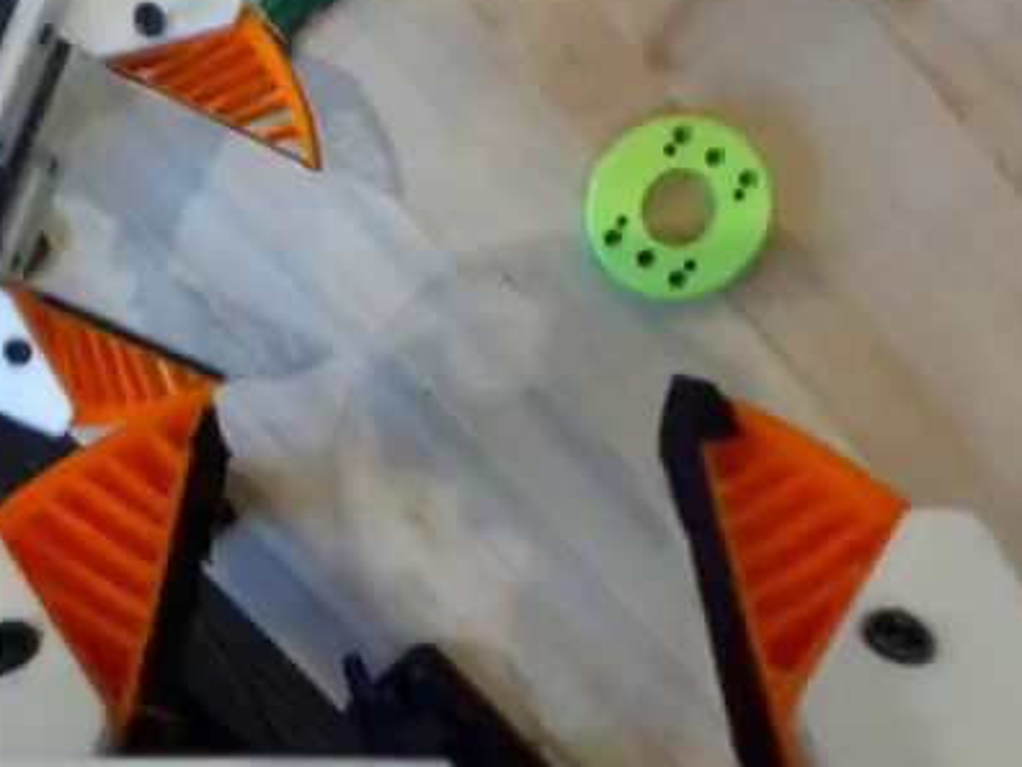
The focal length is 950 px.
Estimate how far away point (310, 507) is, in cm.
52.6
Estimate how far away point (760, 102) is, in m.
0.479
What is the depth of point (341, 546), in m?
0.528
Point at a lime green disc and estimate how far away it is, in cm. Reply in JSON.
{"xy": [682, 143], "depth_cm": 47.3}
